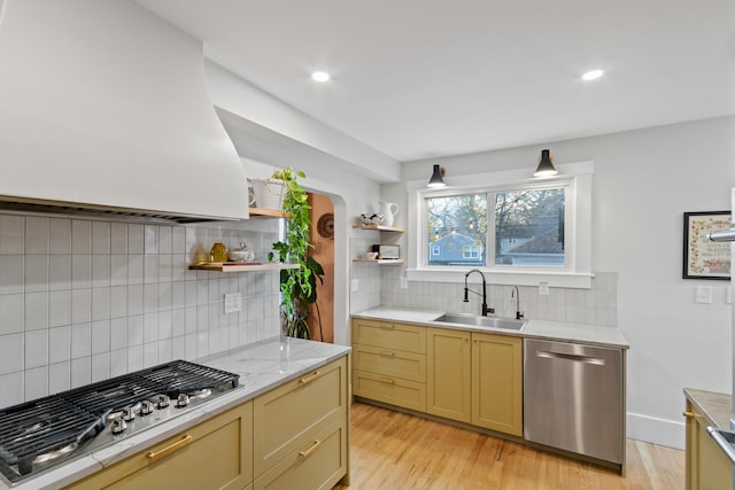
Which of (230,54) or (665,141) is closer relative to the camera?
(230,54)

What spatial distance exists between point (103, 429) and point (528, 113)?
2.85 m

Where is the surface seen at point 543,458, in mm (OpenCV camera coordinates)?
(1254, 1520, 2541)

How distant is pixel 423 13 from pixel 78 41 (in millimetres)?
1277

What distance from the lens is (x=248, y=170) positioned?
2.31 meters

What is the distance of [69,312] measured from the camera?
4.87 ft

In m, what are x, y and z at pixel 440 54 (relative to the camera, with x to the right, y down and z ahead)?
(0.36, -0.95, 1.78)

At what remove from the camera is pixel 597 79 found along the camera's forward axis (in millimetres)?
2021

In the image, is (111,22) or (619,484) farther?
(619,484)

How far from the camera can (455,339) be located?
2.92 meters

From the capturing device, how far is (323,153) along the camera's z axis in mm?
2779

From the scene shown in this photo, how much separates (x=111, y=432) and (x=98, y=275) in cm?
71

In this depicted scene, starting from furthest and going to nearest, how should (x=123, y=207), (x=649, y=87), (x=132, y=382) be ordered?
(x=649, y=87)
(x=132, y=382)
(x=123, y=207)

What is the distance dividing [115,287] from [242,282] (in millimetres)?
742

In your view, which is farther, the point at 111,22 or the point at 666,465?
the point at 666,465

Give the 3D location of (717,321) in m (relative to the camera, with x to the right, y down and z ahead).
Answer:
(2.49, 0.55, 2.54)

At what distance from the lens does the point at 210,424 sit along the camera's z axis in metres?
1.41

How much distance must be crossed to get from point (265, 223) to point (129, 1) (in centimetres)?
136

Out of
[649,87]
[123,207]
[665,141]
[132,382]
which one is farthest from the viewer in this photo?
[665,141]

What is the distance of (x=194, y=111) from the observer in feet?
5.06

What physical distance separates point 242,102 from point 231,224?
28.4 inches

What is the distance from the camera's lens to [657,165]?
8.96 feet

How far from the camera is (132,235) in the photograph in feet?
5.61
